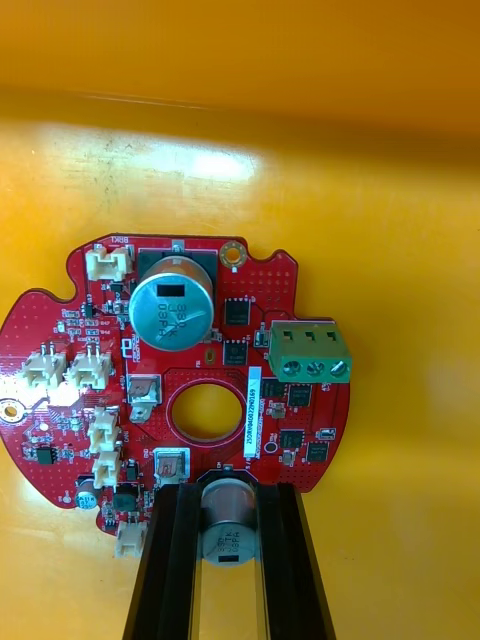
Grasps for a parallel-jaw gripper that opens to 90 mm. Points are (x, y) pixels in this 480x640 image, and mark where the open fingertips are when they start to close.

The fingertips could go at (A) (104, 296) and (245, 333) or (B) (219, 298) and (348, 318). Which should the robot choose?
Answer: A

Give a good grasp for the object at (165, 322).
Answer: [[106, 258], [249, 338]]

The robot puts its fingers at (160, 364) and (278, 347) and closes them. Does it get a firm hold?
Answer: No

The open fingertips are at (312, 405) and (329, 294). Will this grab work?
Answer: Yes

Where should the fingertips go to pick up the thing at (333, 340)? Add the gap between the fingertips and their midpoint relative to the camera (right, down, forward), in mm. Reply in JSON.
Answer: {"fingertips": [[304, 404], [311, 293]], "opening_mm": 32, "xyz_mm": [21, 11, 105]}

